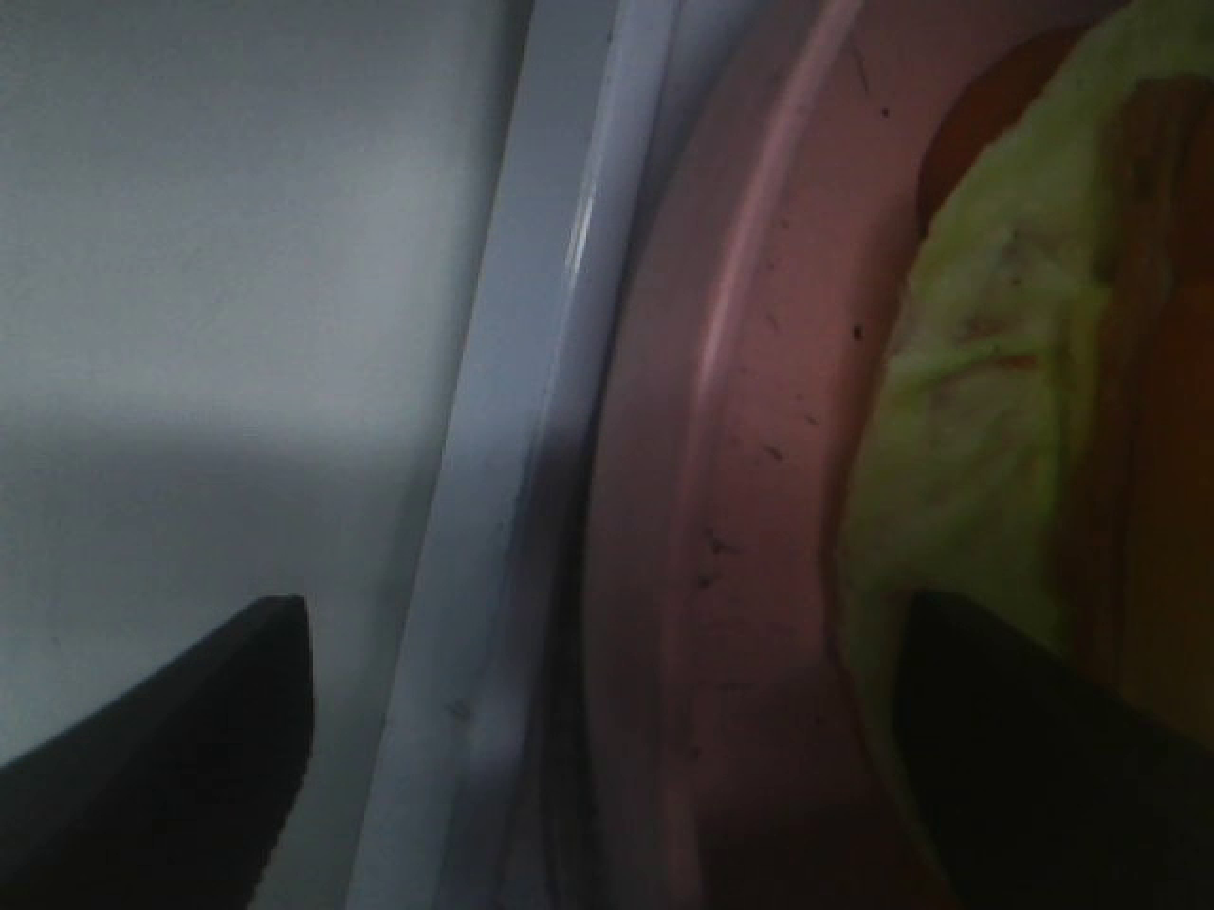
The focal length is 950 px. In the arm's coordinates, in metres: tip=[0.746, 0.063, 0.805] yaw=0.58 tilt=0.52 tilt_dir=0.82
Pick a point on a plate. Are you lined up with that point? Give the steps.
Plate: at (733, 493)
Spot straight below the gripper: (603, 663)
Error right in the picture ≈ 0.012 m
Error up in the picture ≈ 0.023 m
Picture right, in the arm's axes = (cos(yaw), sin(yaw)) = (cos(0.58), sin(0.58)) = (0.836, 0.548)
Picture up, in the arm's axes = (-sin(yaw), cos(yaw)) = (-0.548, 0.836)
Move = error right × picture right + error up × picture up = 0.012 × (0.836, 0.548) + 0.023 × (-0.548, 0.836) = (-0.003, 0.026) m
Goal = tip + move = (0.746, 0.063) + (-0.003, 0.026) = (0.743, 0.089) m
Length of the move = √((-0.003)² + 0.026²) = 0.026 m
Lined up (within 0.02 m)? 0.026 ≥ 0.02, so no
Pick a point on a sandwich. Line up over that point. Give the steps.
Sandwich: at (996, 382)
Spot straight below the gripper: (603, 663)
Error right in the picture ≈ 0.042 m
Error up in the picture ≈ 0.037 m
Picture right, in the arm's axes = (cos(yaw), sin(yaw)) = (cos(0.58), sin(0.58)) = (0.836, 0.548)
Picture up, in the arm's axes = (-sin(yaw), cos(yaw)) = (-0.548, 0.836)
Move = error right × picture right + error up × picture up = 0.042 × (0.836, 0.548) + 0.037 × (-0.548, 0.836) = (0.015, 0.054) m
Goal = tip + move = (0.746, 0.063) + (0.015, 0.054) = (0.761, 0.117) m
Length of the move = √(0.015² + 0.054²) = 0.056 m
Already lined up (within 0.02 m)? 0.056 ≥ 0.02, so no
